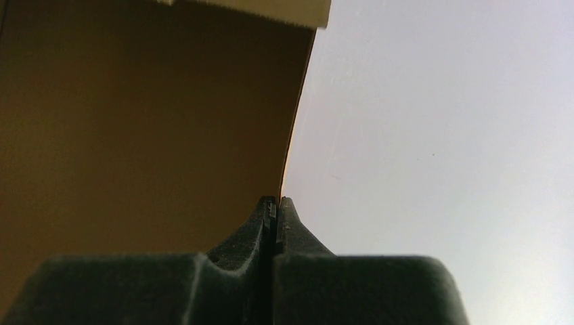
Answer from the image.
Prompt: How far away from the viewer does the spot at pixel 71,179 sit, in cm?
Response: 19.0 cm

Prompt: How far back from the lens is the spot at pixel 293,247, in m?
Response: 0.081 m

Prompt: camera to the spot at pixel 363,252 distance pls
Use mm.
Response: 595 mm

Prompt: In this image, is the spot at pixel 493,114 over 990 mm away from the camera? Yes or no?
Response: no

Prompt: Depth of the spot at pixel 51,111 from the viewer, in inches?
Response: 7.5 in

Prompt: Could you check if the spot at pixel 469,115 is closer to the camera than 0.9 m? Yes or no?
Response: yes

